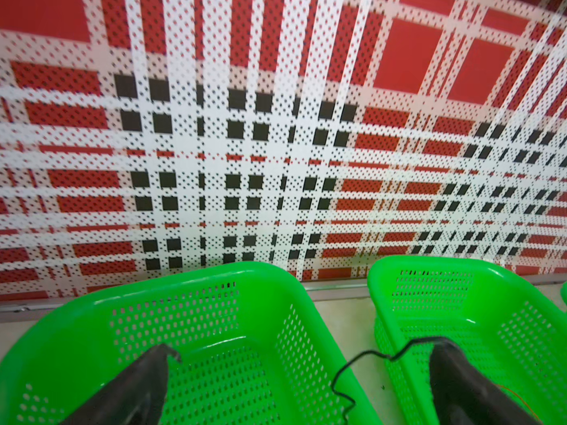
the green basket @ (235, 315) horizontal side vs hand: Left
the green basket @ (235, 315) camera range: 35 cm
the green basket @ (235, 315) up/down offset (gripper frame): 19 cm down
